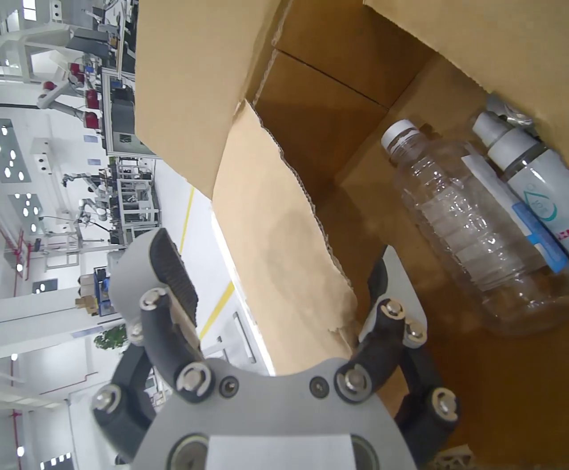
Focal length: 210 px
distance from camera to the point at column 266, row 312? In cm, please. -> 16.4 cm
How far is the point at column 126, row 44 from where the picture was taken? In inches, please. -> 81.1 in
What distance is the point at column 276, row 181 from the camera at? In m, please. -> 0.131 m
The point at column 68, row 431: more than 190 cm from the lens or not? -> yes
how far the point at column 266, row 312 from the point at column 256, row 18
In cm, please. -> 19.8 cm
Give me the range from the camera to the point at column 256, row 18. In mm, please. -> 123 mm
